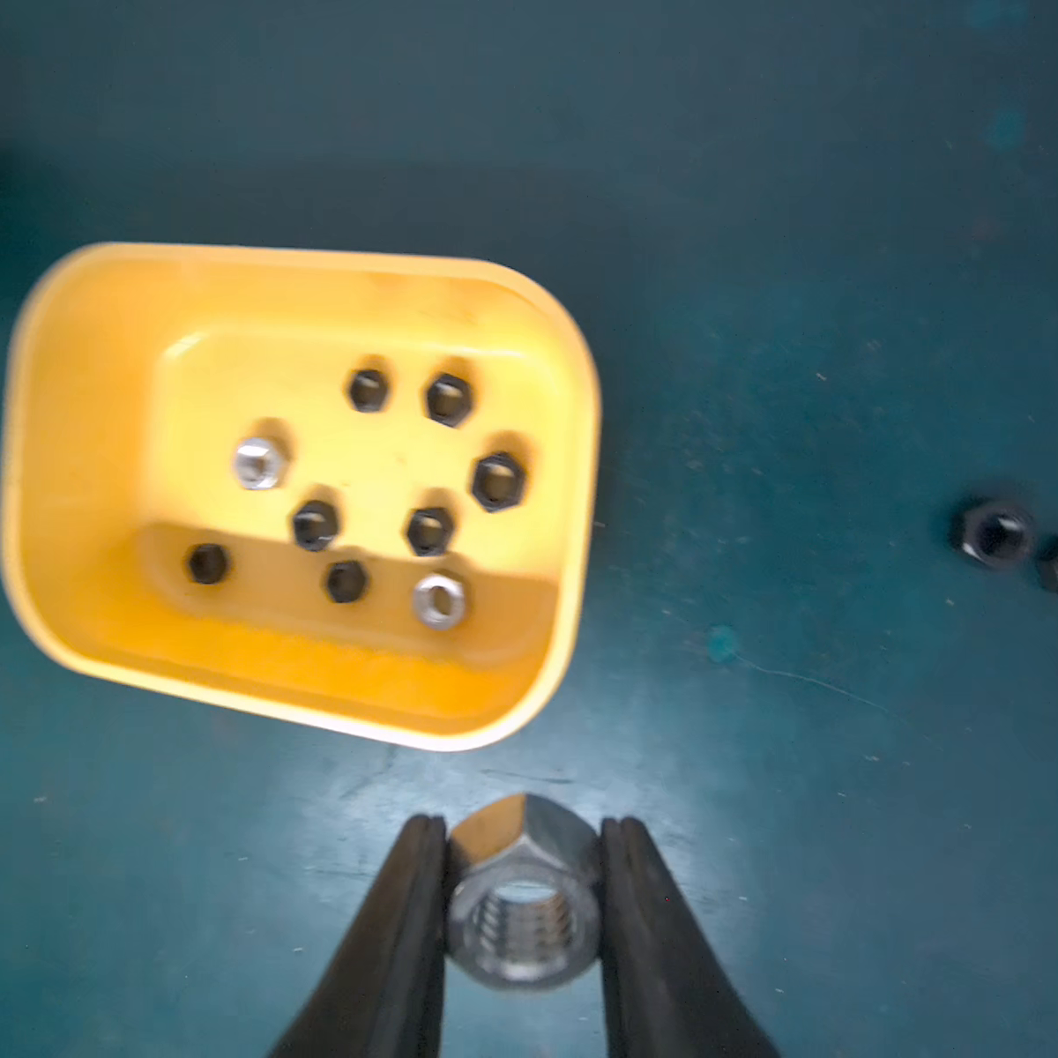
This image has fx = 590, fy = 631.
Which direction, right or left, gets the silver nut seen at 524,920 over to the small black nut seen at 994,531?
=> right
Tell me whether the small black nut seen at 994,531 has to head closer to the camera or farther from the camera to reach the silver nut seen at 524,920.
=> closer
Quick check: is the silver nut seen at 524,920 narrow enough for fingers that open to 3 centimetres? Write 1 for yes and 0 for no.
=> 1
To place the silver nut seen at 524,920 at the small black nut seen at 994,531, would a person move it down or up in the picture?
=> up
